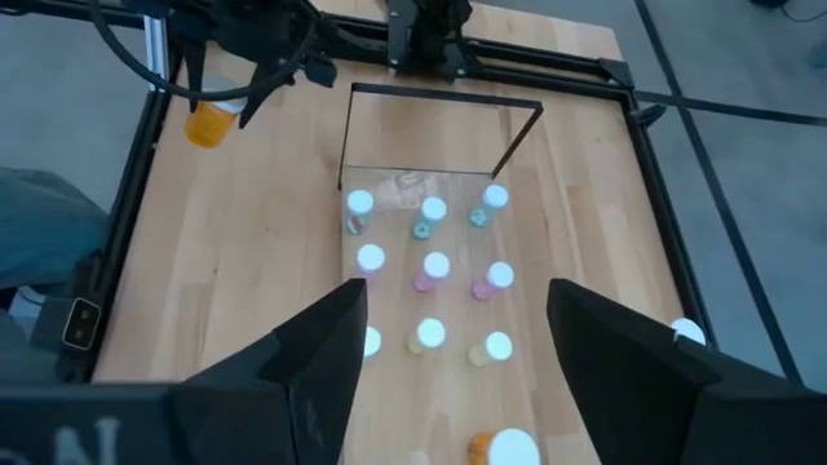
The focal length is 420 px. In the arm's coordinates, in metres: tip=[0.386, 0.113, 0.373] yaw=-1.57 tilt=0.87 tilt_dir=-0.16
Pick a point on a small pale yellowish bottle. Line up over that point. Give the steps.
Small pale yellowish bottle: pixel (427, 337)
Going straight down, the gripper lands at: (353, 420)
Offset right in the picture ≈ 0.056 m
Offset up in the picture ≈ 0.063 m
Picture right, in the arm's axes = (cos(yaw), sin(yaw)) = (cos(-1.57), sin(-1.57)) = (0.001, -1.000)
Picture up, in the arm's axes = (-sin(yaw), cos(yaw)) = (1.000, 0.001)
Move = offset right * picture right + offset up * picture up = 0.056 * (0.001, -1.000) + 0.063 * (1.000, 0.001) = (0.063, -0.056) m
Goal = tip + move = (0.386, 0.113) + (0.063, -0.056) = (0.449, 0.057) m
Distance to move = sqrt(0.063^2 + (-0.056)^2) = 0.084 m
Already lined up (within 0.02 m)? 0.084 >= 0.02, so no
